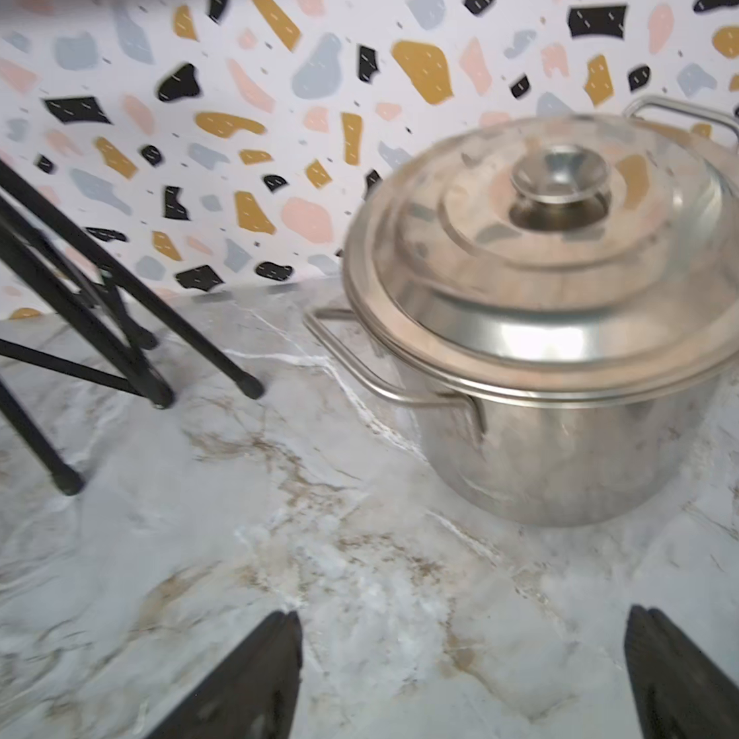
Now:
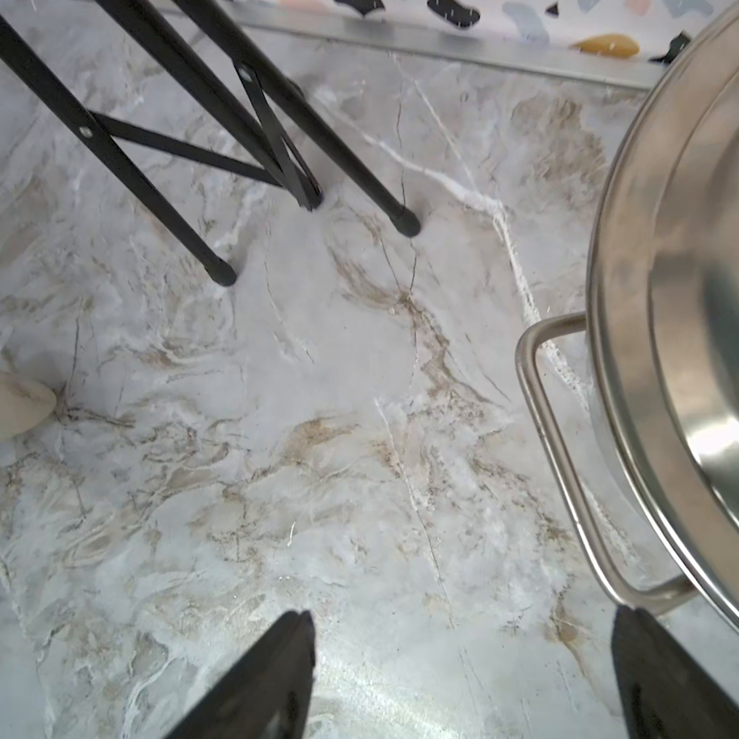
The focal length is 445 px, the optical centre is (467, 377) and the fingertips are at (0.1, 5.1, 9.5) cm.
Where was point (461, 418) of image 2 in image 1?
[321, 511]
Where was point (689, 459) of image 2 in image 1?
[416, 326]
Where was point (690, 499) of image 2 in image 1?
[425, 343]
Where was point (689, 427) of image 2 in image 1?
[409, 309]
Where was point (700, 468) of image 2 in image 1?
[424, 327]
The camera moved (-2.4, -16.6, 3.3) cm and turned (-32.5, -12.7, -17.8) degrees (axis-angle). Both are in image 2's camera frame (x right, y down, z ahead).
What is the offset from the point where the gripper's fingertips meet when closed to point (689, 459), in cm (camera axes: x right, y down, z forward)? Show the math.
In image 1: (416, 326)
Lens distortion: small
Without the rotation = (416, 326) rotated by (32.5, 12.7, 17.8) degrees = (587, 18)
Parallax in y = 18 - 459 = -441 px
Pixels from centre = 18 - 377 = -359 px
Depth = (focal length × move down - pixels from centre × move ahead) / parallax = (445 × (-16.6) - (-359) × 3.3) / (-441) = (-7387 - (-1184.7)) / (-441) = -6202.3 / (-441) = 14.1 cm
Right of the camera ≈ 7.0 cm
Down from the camera ≈ 2.4 cm
From the fingertips = (right, down, depth) - fingertips = (7.0, 2.4, 14.1) - (0.1, 5.1, 9.5) = (6.9, -2.7, 4.6) cm
Between the fingers? no
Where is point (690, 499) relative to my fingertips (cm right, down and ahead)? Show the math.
In image 1: (425, 343)
Lens distortion: small
Without the rotation = (425, 343) rotated by (32.5, 12.7, 17.8) degrees = (590, 48)
Parallax in y = 48 - 499 = -451 px
Pixels from centre = 48 - 377 = -329 px
Depth = (focal length × move down - pixels from centre × move ahead) / parallax = (445 × (-16.6) - (-329) × 3.3) / (-451) = (-7387 - (-1085.7)) / (-451) = -6301.3 / (-451) = 14.0 cm
Right of the camera ≈ 7.0 cm
Down from the camera ≈ 3.6 cm
From the fingertips = (right, down, depth) - fingertips = (7.0, 3.6, 14.0) - (0.1, 5.1, 9.5) = (6.9, -1.5, 4.5) cm
Between the fingers? no
